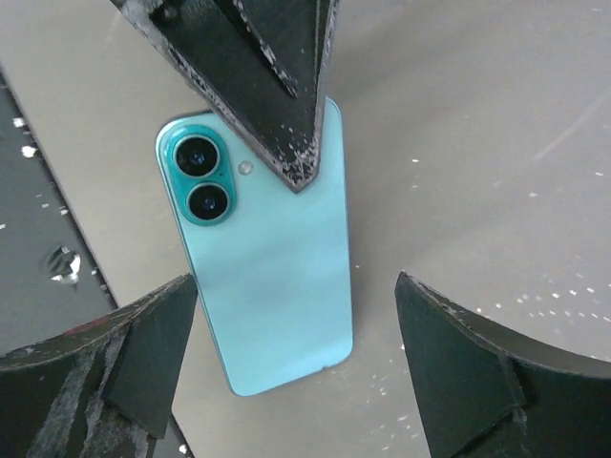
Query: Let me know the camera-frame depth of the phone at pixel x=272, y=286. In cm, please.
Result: Around 17.0 cm.
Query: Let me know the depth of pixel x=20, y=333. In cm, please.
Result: Around 19.7 cm.
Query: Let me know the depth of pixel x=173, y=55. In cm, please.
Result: Around 9.9 cm.
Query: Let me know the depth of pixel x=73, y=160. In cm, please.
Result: Around 20.8 cm.
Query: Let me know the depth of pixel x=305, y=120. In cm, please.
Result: Around 13.3 cm.
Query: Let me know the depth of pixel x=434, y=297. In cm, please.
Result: Around 11.7 cm.
